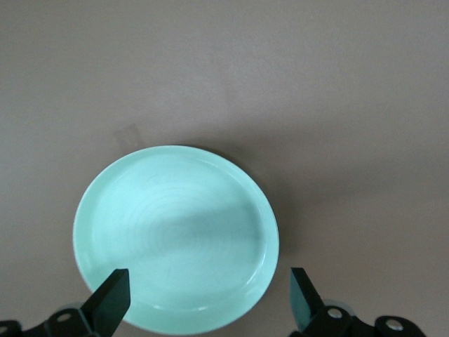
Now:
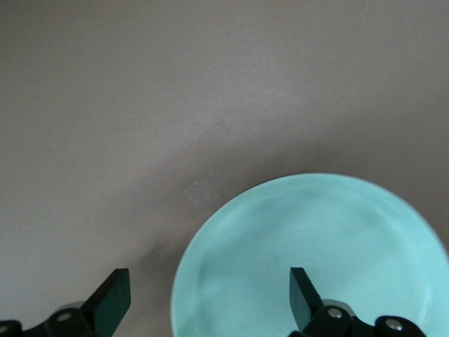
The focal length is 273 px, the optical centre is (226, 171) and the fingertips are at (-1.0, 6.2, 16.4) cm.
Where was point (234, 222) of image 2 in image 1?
[143, 167]
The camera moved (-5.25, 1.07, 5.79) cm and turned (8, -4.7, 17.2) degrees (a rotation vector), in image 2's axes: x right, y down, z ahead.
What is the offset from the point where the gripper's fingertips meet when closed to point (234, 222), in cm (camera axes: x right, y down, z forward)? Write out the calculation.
In image 1: (143, 167)
Lens distortion: small
Corrected for the turn = (143, 167) rotated by (-8, 4.7, -17.2) degrees = (174, 226)
Shift in x = 174 - 234 = -60 px
Pixels from centre = 174 - 226 = -52 px
Depth = (focal length × move right - pixels from centre × move ahead) / shift = (273 × (-5.25) - (-52) × 5.79) / (-60) = (-1433.25 - (-301.08)) / (-60) = -1132.17 / (-60) = 18.9 cm
Right of the camera = (x - centre x) × depth / focal length = (234 - 226) × 18.9 / 273 = 0.6 cm
Down from the camera = (y - centre y) × depth / focal length = (222 - 171) × 18.9 / 273 = 3.5 cm
Offset = (right, down, depth) - fingertips = (0.6, 3.5, 18.9) - (-1.0, 6.2, 16.4) = (1.6, -2.7, 2.5) cm
Between the fingers? no
